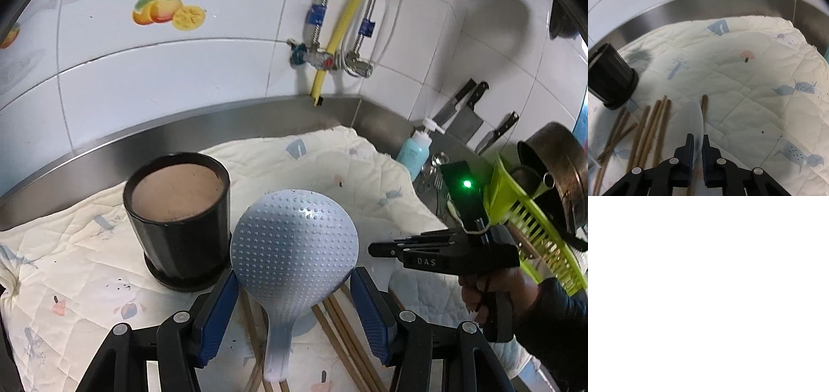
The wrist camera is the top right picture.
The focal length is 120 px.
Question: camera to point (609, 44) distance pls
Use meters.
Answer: About 0.151 m

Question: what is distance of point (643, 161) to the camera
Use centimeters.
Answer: About 13.5 cm

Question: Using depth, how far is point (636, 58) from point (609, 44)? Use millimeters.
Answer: About 130 mm

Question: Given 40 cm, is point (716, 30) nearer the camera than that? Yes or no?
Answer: Yes

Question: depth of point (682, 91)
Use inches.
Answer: About 7.5 in

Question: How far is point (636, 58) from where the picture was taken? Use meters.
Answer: About 0.279 m

